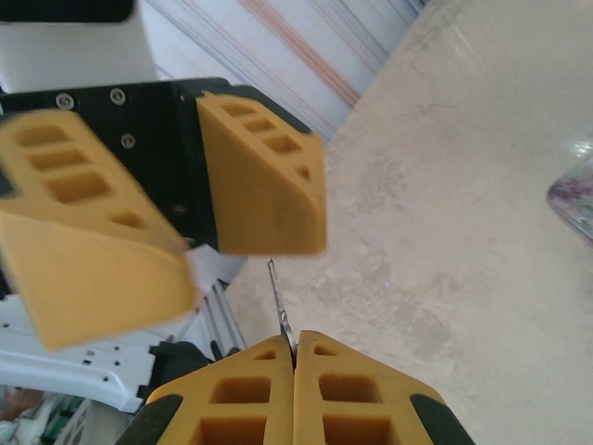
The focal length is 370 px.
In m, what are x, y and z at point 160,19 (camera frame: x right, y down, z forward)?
(-0.220, -0.330, 0.597)

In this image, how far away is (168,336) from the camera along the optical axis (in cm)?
77.9

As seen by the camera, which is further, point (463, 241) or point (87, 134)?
point (463, 241)

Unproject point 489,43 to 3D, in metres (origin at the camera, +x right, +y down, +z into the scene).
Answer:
(0.268, -0.243, 0.497)

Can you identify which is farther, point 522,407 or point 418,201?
point 418,201

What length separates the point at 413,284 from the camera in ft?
1.284

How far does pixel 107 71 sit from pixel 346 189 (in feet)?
1.565

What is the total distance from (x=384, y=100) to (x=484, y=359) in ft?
1.515

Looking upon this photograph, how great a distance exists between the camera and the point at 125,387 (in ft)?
1.273

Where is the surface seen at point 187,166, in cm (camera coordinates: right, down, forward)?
(-4.2, -2.1, 14.3)

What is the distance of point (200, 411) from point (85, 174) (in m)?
0.053

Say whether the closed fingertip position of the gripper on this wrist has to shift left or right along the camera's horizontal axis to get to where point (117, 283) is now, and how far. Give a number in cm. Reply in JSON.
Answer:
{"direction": "left", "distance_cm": 3.4}

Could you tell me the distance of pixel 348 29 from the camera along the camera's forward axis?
71.8 centimetres

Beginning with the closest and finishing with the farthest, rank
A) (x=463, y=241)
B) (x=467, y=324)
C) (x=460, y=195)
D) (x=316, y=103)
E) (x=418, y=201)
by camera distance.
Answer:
1. (x=467, y=324)
2. (x=463, y=241)
3. (x=460, y=195)
4. (x=418, y=201)
5. (x=316, y=103)

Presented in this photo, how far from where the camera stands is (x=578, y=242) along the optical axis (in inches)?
11.44

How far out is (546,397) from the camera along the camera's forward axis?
0.256 meters

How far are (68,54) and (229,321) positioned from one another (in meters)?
0.584

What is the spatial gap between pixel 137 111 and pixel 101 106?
0.012 m

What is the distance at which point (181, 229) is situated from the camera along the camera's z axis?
0.149 m

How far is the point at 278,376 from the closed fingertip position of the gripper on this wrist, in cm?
2.4

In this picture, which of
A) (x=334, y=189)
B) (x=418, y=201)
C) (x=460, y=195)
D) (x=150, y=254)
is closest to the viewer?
(x=150, y=254)

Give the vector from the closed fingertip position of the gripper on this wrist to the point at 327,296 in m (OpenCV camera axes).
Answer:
(0.044, 0.067, 0.394)

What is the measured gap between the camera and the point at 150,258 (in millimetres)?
66

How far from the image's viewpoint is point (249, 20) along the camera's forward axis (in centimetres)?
64.7

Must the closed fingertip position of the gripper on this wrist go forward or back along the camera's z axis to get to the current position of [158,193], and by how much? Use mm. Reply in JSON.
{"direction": "forward", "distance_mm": 46}

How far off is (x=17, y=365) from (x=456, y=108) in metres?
0.582
